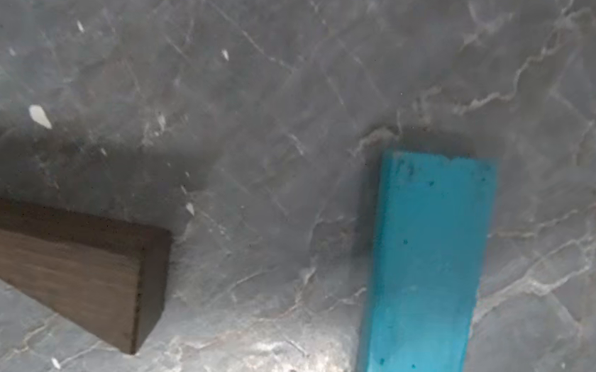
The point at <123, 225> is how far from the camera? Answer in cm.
approximately 13.7 centimeters
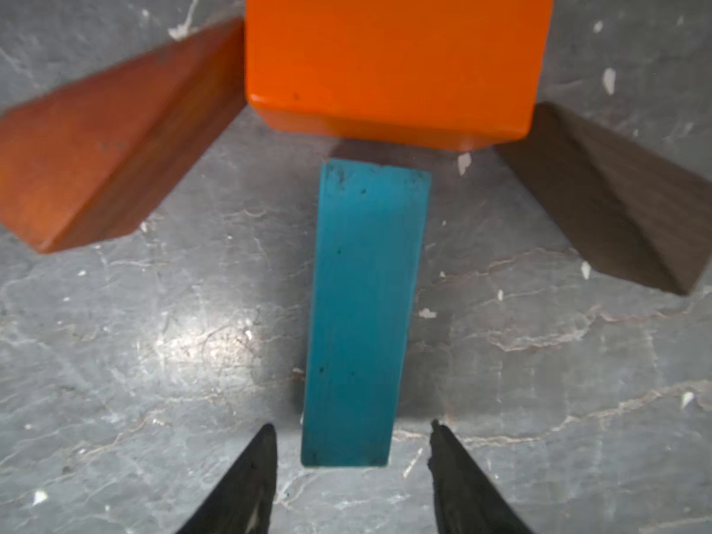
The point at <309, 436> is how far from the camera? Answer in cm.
approximately 8.8 centimeters
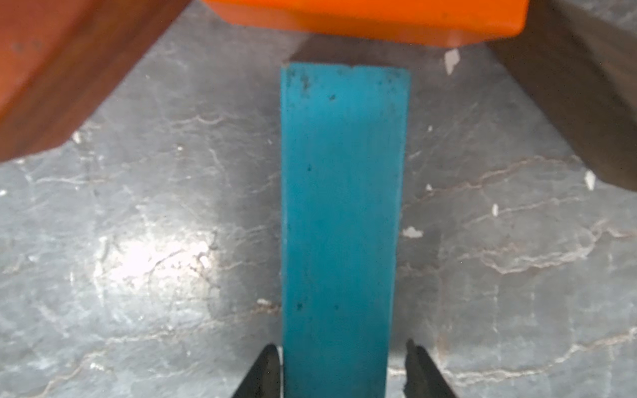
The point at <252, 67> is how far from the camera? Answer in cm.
approximately 8.5 centimeters
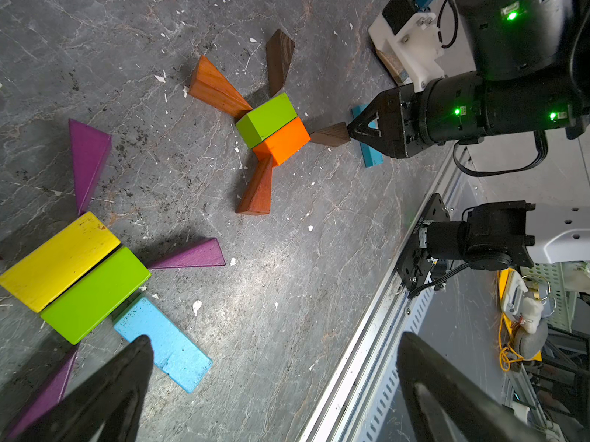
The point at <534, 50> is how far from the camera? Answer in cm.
approximately 16.8 centimeters
